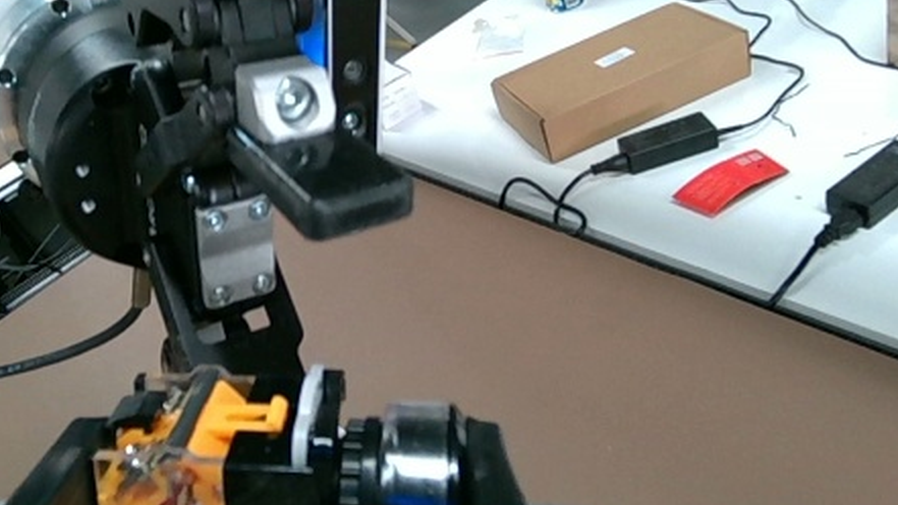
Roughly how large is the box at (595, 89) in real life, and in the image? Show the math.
Real size: about 31.9 cm
Endpoints: (512, 125), (739, 28)
Size in the image = sqrt((739 - 512)^2 + (125 - 28)^2) = 247 px
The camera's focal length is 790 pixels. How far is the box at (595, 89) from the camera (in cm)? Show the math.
Distance from the camera = focal length * real size / size in the image = 790 * 31.9 / 247 = 102.0 cm
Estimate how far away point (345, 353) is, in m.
0.873
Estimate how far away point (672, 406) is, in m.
0.672
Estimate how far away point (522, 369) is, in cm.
76.5
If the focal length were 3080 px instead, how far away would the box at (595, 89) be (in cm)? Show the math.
Distance from the camera = focal length * real size / size in the image = 3080 * 31.9 / 247 = 397.8 cm
